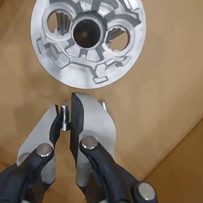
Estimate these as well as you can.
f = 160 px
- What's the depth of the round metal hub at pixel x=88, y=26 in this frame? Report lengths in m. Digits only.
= 0.079
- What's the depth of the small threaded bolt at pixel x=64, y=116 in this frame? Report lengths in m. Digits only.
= 0.119
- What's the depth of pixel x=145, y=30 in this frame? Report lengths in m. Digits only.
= 0.087
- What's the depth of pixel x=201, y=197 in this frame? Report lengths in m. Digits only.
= 0.134
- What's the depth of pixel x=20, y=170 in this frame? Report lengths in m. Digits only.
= 0.070
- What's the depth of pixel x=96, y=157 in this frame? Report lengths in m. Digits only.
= 0.082
